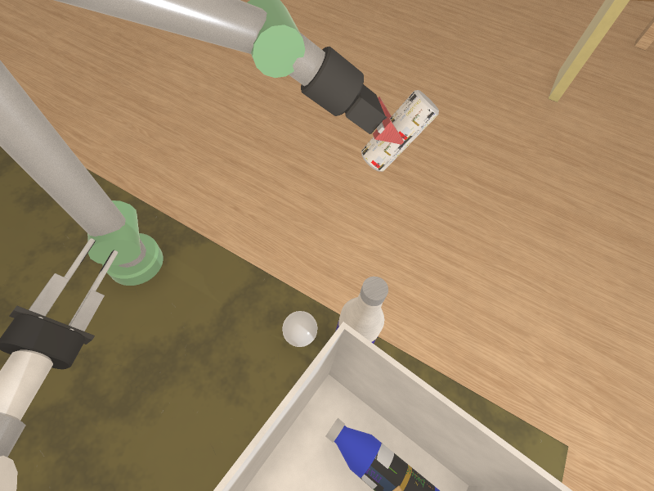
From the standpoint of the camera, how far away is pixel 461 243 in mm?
1537

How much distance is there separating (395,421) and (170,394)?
337 mm

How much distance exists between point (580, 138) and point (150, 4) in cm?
223.4

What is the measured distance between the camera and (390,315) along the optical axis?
52.86 inches

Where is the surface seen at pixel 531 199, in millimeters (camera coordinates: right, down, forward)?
(952, -215, 1699)

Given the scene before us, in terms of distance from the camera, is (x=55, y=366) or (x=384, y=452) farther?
(x=384, y=452)

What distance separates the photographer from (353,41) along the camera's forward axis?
2289mm

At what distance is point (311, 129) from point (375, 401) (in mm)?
1547

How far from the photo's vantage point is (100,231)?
1.732 feet

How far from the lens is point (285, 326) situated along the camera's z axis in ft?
1.890

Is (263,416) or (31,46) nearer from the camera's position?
(263,416)

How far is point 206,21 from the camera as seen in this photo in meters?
0.404

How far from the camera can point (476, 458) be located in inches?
16.56

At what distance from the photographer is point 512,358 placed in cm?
129.1

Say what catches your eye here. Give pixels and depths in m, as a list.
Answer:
- bottle (375, 461): 0.479 m
- ball (299, 329): 0.566 m
- can (405, 127): 0.575 m

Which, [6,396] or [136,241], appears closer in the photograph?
[6,396]

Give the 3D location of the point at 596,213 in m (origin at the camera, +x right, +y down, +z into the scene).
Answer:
(1.238, -0.145, 1.681)

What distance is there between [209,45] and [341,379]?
7.296ft
